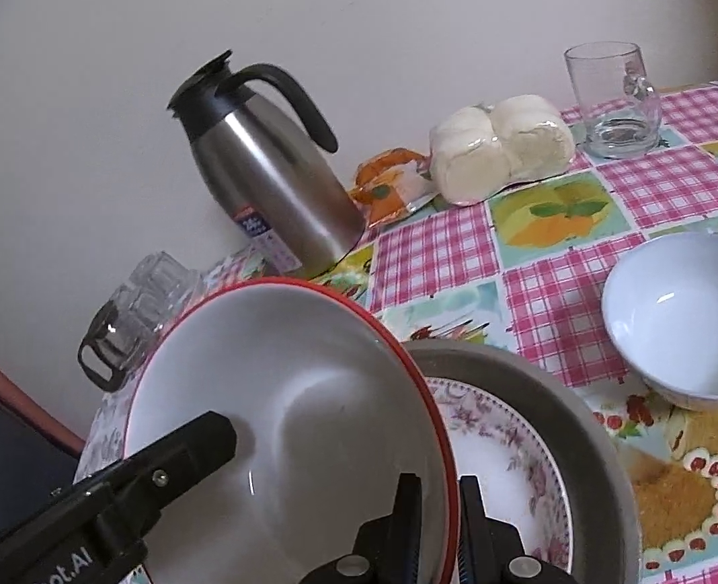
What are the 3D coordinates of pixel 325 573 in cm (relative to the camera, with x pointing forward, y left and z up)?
(6.8, 0.9, -5.4)

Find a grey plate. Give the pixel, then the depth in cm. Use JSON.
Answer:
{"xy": [585, 428], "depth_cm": 14.2}

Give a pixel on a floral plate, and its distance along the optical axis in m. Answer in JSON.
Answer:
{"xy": [511, 476], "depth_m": 0.167}

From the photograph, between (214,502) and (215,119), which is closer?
(214,502)

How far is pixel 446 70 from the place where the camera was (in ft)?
1.644

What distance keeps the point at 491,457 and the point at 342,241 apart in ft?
1.107

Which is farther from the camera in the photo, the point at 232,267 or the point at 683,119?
the point at 232,267

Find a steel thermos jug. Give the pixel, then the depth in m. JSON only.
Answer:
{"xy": [269, 166], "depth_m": 0.416}

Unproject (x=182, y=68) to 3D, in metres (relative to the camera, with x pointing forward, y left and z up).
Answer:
(0.526, 0.278, 0.350)

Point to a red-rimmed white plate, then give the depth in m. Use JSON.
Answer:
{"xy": [303, 435], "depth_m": 0.151}

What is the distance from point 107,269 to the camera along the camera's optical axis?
78.4 centimetres

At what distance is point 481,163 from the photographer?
37.8 centimetres

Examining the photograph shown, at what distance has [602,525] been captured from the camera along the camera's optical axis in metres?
0.114

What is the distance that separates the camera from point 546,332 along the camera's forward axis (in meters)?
0.259

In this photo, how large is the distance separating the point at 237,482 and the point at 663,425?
0.710 feet

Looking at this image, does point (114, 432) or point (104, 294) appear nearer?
point (114, 432)

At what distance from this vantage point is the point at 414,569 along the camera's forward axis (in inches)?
2.79

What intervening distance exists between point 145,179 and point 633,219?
71.8 centimetres

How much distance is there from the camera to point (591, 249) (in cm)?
28.8

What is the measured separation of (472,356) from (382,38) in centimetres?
47.4

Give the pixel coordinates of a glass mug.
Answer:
(616, 99)

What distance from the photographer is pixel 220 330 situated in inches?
5.26

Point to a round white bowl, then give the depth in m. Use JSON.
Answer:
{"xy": [703, 317], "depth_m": 0.181}
